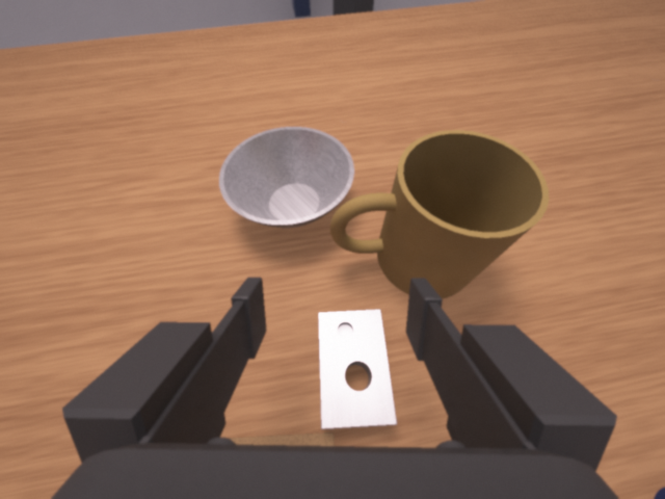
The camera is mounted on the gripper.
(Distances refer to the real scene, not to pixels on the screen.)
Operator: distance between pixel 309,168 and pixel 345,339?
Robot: 153 millimeters.
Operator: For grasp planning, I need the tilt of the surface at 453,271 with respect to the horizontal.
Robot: 90°.
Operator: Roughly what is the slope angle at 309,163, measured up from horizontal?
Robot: 53°.
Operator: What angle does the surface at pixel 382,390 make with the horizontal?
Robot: 0°.
